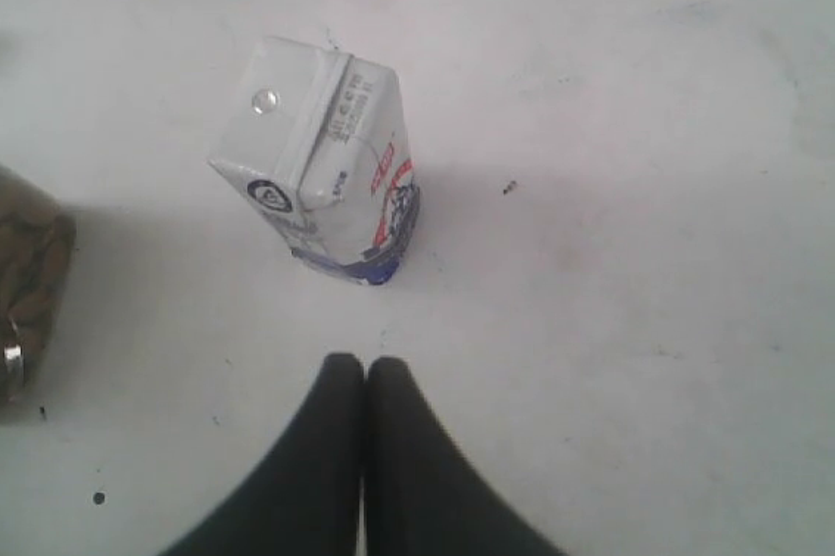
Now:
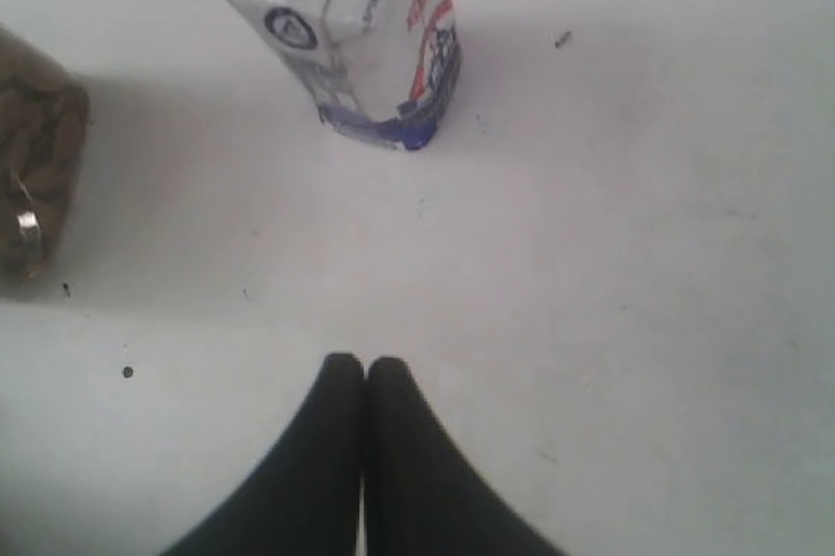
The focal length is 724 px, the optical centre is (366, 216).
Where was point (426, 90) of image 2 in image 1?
[388, 237]
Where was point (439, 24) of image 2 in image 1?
[399, 182]
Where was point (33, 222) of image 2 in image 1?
[17, 353]
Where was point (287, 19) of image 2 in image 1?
[267, 189]
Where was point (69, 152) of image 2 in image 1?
[55, 279]
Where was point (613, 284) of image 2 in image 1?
[557, 416]
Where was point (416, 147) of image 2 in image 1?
[378, 283]
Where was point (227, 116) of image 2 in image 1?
[205, 248]
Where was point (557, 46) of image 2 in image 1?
[504, 193]
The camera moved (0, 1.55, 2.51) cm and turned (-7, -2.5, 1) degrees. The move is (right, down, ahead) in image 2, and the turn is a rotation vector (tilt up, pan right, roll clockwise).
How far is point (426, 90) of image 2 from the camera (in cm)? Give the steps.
Same point in image 1: (388, 237)
Lens distortion: small
Without the rotation = (388, 237) rotated by (7, 2.5, -1) degrees = (419, 148)
Shift in y = 148 - 90 = 58 px
Pixels from centre = 148 - 216 = -68 px
Depth = (focal length * move down - pixels from centre * move ahead) / shift = (724 * 1.55 - (-68) * 2.51) / 58 = (1122.2 - (-170.68)) / 58 = 1292.88 / 58 = 22.3 cm
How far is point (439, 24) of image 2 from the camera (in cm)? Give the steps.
Same point in image 1: (399, 182)
Lens distortion: small
Without the rotation = (399, 182) rotated by (7, 2.5, -1) degrees = (430, 91)
Shift in y = 91 - 24 = 67 px
Pixels from centre = 91 - 216 = -125 px
Depth = (focal length * move down - pixels from centre * move ahead) / shift = (724 * 1.55 - (-125) * 2.51) / 67 = (1122.2 - (-313.75)) / 67 = 1435.95 / 67 = 21.4 cm
